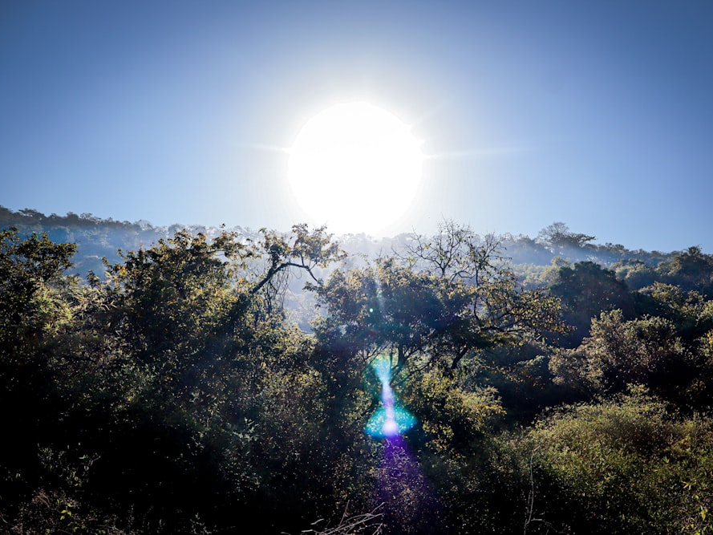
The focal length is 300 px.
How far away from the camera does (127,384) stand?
7572 mm

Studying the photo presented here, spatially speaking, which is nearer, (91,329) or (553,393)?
(91,329)

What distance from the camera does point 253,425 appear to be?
28.4ft

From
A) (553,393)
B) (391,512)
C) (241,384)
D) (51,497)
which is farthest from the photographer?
(553,393)

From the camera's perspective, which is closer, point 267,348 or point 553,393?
point 267,348

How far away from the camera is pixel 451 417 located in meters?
10.4

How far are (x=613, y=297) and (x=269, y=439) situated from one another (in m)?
31.1

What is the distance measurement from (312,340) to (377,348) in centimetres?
225

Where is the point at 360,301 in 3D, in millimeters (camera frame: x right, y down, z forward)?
(158, 1153, 10040)

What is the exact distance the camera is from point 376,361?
10981 millimetres

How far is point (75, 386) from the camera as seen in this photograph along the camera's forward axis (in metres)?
7.28

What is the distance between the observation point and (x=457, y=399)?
1084 centimetres

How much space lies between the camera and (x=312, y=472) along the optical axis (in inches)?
328

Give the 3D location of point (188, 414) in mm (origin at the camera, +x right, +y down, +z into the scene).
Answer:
(-4094, 3614, 7630)

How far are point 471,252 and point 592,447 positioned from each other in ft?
23.3

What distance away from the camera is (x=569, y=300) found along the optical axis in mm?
28618

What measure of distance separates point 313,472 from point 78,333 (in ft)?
23.8

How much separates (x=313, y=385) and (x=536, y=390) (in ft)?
50.7

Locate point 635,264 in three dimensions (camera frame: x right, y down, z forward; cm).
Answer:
(4984, -51, 5194)

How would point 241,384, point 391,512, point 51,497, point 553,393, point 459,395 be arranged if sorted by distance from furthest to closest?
point 553,393 → point 459,395 → point 241,384 → point 391,512 → point 51,497

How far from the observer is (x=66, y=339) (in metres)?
8.16

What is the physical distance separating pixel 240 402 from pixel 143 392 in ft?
8.01
